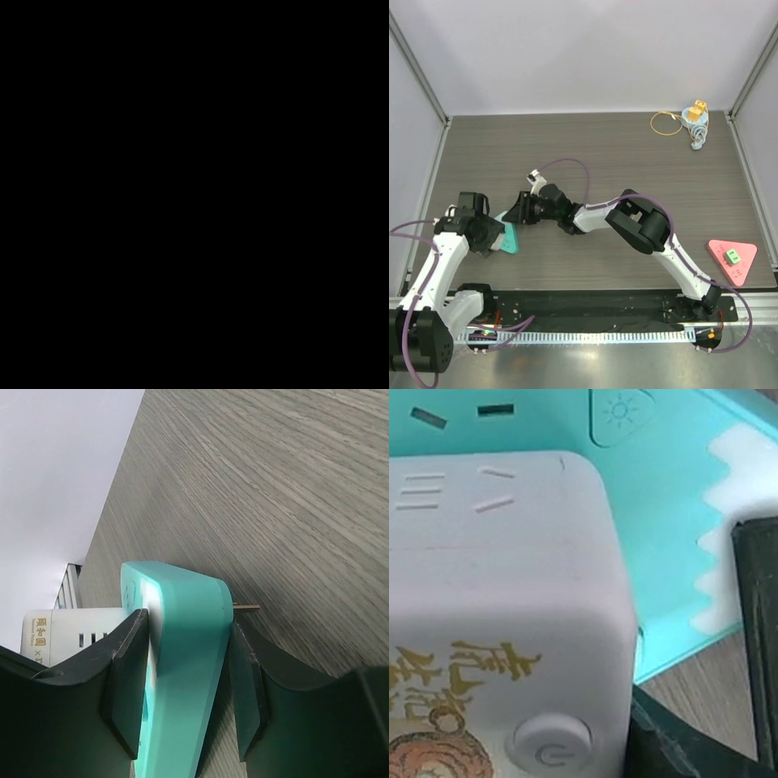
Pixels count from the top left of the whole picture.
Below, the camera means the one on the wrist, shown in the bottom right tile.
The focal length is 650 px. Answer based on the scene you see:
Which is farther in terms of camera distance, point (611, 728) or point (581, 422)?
point (581, 422)

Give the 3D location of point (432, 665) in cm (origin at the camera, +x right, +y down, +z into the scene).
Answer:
(-2.3, 1.3, 9.8)

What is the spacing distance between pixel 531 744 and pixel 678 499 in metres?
0.070

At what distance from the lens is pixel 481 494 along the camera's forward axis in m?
0.119

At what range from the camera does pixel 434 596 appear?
0.309ft

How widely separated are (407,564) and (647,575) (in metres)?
0.075

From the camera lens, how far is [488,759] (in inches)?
4.31

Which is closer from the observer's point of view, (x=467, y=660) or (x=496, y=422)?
(x=467, y=660)

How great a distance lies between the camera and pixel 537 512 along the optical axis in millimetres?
114

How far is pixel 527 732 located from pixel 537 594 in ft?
0.083

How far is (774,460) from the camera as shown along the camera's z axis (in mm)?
149

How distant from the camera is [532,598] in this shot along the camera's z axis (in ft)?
0.313

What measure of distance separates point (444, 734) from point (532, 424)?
2.67 inches

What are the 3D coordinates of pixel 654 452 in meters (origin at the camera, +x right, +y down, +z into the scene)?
(0.015, -0.028, 0.144)

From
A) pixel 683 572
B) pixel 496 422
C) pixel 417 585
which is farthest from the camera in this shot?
pixel 683 572

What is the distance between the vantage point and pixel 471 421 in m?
0.135

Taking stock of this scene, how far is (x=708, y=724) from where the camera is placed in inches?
11.04
